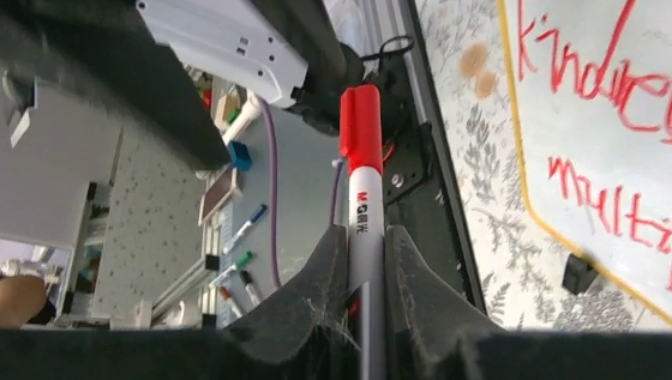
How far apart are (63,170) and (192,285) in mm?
1643

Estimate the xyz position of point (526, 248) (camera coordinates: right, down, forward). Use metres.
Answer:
(0.161, 0.050, 0.431)

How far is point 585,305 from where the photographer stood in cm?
37.6

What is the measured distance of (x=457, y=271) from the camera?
1.588ft

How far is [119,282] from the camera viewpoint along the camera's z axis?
2223mm

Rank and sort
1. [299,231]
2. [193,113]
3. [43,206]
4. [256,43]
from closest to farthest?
[193,113], [256,43], [299,231], [43,206]

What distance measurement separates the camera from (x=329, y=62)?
146 millimetres

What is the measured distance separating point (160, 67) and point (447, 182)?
0.396 meters

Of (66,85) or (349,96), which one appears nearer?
(66,85)

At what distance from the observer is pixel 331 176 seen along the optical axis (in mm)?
710

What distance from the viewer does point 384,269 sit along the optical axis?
0.103m

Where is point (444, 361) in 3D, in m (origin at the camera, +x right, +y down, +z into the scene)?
(0.007, 0.010, 0.031)

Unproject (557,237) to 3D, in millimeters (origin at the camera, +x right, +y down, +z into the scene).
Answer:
(167, 36, 383)

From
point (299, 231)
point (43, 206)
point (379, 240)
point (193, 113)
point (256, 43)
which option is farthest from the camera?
point (43, 206)

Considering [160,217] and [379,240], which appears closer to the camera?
[379,240]

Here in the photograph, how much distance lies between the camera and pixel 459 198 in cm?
51.4

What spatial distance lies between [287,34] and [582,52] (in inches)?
7.50

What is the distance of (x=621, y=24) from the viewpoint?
0.231 meters

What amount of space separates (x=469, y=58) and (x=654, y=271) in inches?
12.57

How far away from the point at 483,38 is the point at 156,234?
80.05 inches

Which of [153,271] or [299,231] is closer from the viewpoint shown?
[299,231]

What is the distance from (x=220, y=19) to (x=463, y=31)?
10.43 inches

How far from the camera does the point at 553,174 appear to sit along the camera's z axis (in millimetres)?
346
